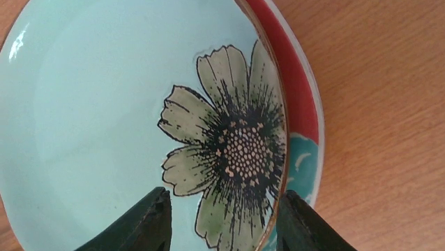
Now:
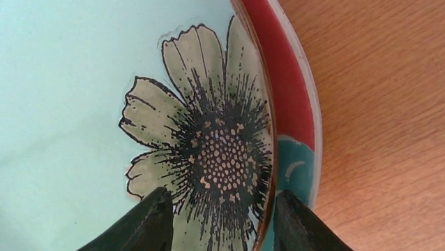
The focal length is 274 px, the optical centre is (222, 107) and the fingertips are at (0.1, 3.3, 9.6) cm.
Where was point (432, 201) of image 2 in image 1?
[415, 190]
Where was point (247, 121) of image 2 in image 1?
[266, 120]
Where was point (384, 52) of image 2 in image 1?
[375, 69]
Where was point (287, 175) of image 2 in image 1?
[296, 165]
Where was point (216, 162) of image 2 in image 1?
[239, 155]
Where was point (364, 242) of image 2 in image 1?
[360, 225]
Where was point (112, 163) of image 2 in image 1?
[150, 157]
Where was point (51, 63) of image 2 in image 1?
[99, 71]
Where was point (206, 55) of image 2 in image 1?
[234, 69]
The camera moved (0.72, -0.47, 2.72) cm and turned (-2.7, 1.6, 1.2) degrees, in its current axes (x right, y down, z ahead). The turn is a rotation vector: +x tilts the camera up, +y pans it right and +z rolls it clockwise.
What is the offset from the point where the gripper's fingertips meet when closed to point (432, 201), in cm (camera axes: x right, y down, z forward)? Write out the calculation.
In image 1: (415, 190)
Lens distortion: small
Corrected for the turn = (415, 190) rotated by (2.7, -1.6, -1.2) degrees = (403, 171)
Parallax in y = 171 - 201 = -30 px
Pixels from centre = 171 - 107 = 64 px
Depth = (focal length * move down - pixels from centre * move ahead) / parallax = (274 * (-0.47) - 64 * 2.72) / (-30) = (-128.78 - 174.08) / (-30) = -302.86 / (-30) = 10.1 cm
Right of the camera: about 7.9 cm
Down from the camera: about 3.5 cm
From the fingertips = (right, down, depth) - fingertips = (7.9, 3.5, 10.1) - (0.1, 3.3, 9.6) = (7.8, 0.2, 0.5) cm
If I closed now, would that point be between the fingertips? no
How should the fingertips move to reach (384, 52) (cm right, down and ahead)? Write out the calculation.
In image 1: (375, 69)
Lens distortion: small
Corrected for the turn = (375, 69) rotated by (2.7, -1.6, -1.2) degrees = (365, 53)
Parallax in x = 365 - 384 = -19 px
Pixels from centre = 365 - 222 = 143 px
Depth = (focal length * move right - pixels from centre * move ahead) / parallax = (274 * 0.72 - 143 * 2.72) / (-19) = (197.28 - 388.96) / (-19) = -191.68 / (-19) = 10.1 cm
Right of the camera = (x - centre x) * depth / focal length = (384 - 222) * 10.1 / 274 = 6.0 cm
Down from the camera = (y - centre y) * depth / focal length = (52 - 107) * 10.1 / 274 = -2.0 cm
From the fingertips = (right, down, depth) - fingertips = (6.0, -2.0, 10.1) - (0.1, 3.3, 9.6) = (5.9, -5.3, 0.5) cm
If I closed now, would that point be between the fingertips? no
